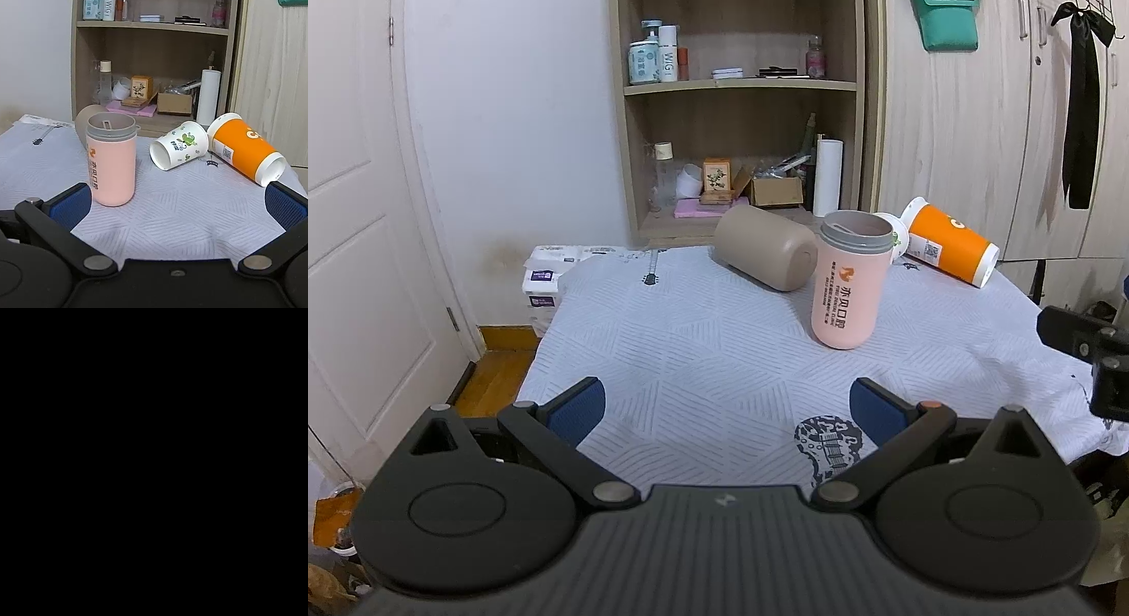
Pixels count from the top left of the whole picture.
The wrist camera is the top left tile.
Q: What's your best estimate of how long the pink cup at (111, 162) is?
A: 11.9 cm
Q: Width of the pink cup at (111, 162) greater than 3 cm? Write 1 for yes and 0 for no.
A: 1
Q: Checking: how far is the orange cup at (248, 152) from the pink cup at (111, 162)?
A: 22.3 cm
